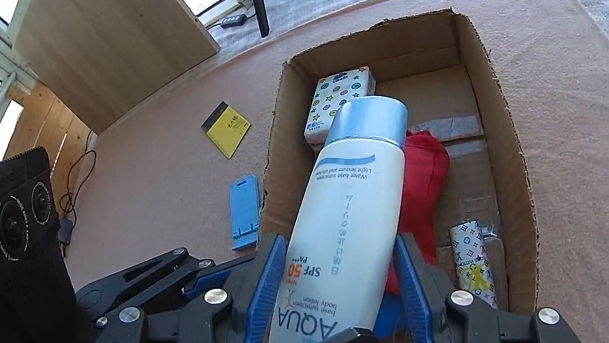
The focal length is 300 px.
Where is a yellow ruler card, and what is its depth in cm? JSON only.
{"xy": [226, 126], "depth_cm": 37.1}
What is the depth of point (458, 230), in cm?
18.5
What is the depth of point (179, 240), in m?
0.327
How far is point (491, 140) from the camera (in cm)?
20.1
